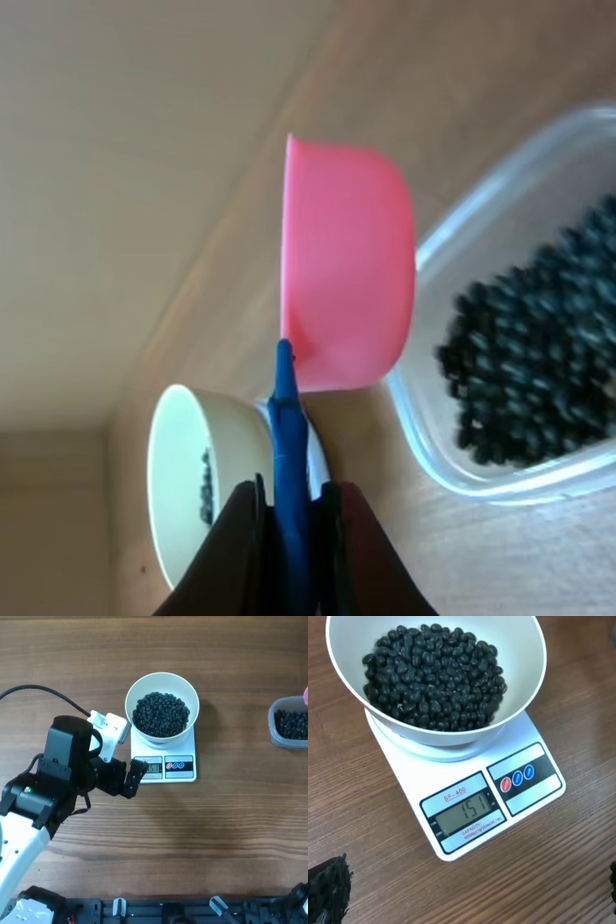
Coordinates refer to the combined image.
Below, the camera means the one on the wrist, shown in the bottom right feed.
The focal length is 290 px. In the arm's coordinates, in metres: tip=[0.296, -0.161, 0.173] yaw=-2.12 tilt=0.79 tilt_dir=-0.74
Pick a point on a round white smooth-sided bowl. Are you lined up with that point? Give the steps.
Round white smooth-sided bowl: pixel (527, 660)
Spot straight below the gripper: (449, 868)
Gap right in the image ≈ 0.054 m
Gap up in the image ≈ 0.178 m
Image right, in the arm's axes = (cos(yaw), sin(yaw)) = (cos(-2.12), sin(-2.12)) = (-0.522, -0.853)
Image up, in the arm's axes = (-sin(yaw), cos(yaw)) = (0.853, -0.522)
Move = gap right · image right + gap up · image up = 0.054 · (-0.522, -0.853) + 0.178 · (0.853, -0.522) = (0.124, -0.139) m
Goal = tip + move = (0.296, -0.161) + (0.124, -0.139) = (0.420, -0.300) m
Distance to move = √(0.124² + (-0.139)²) = 0.186 m
Lined up (within 0.02 m)? 0.186 ≥ 0.02, so no
